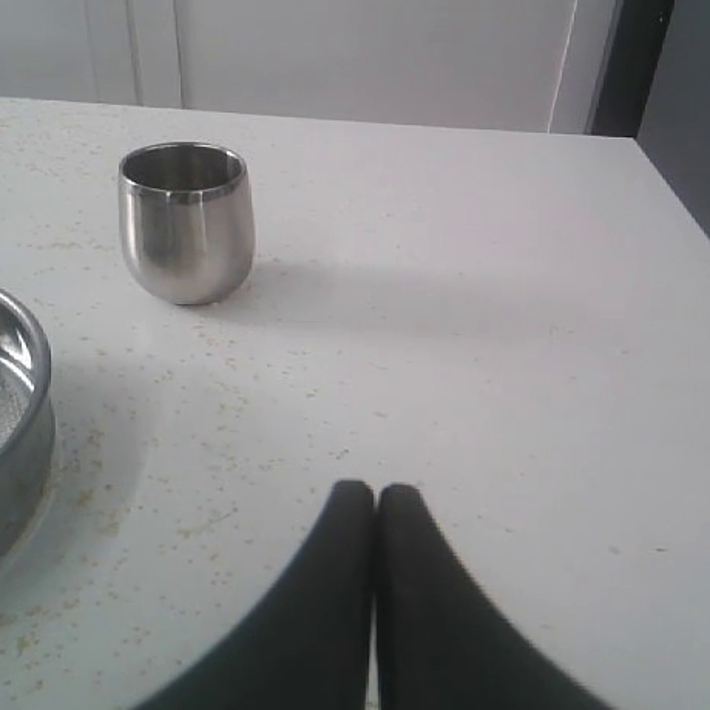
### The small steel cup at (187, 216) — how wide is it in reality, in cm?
7 centimeters.

